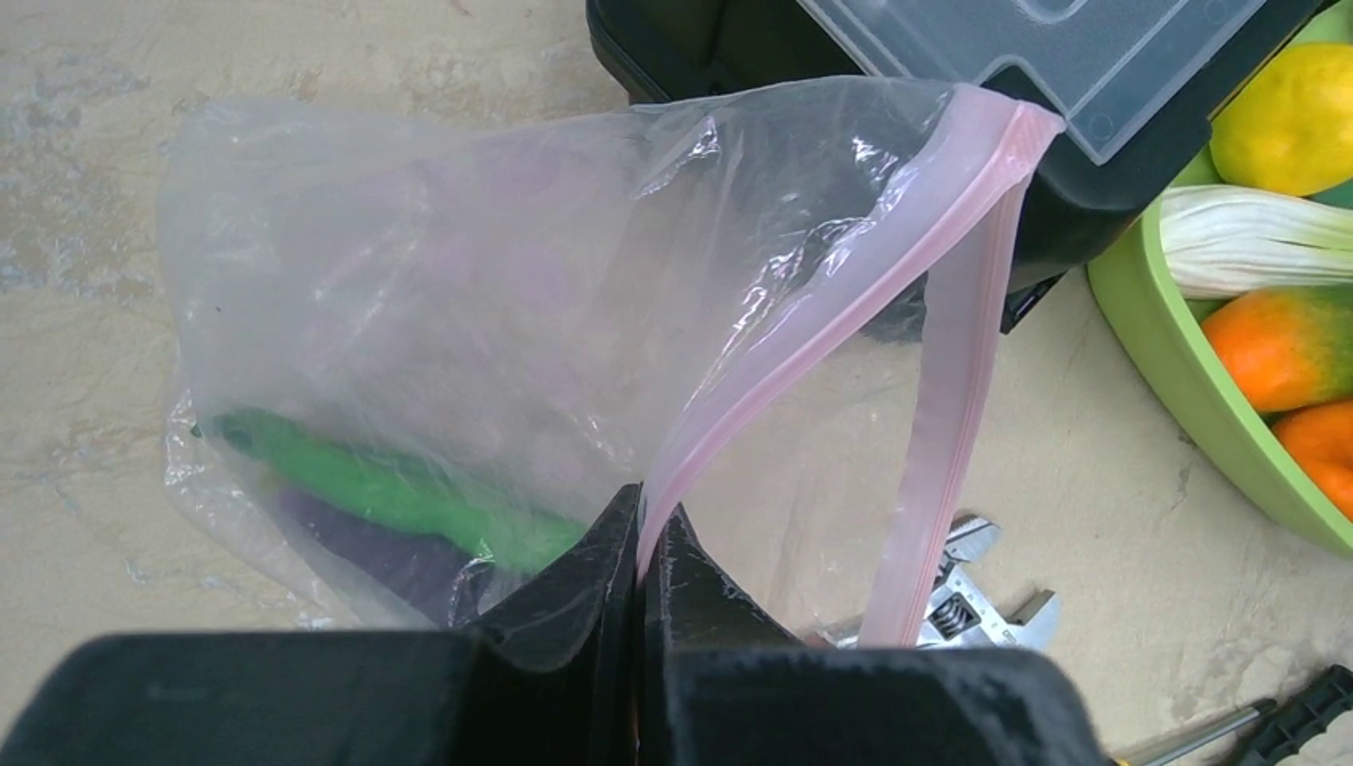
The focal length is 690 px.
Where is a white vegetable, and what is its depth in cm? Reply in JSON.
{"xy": [1246, 238], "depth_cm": 35.1}
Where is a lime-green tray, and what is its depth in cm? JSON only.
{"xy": [1152, 318], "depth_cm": 32.4}
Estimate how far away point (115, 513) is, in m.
0.338
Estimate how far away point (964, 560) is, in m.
0.366
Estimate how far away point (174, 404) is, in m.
0.342
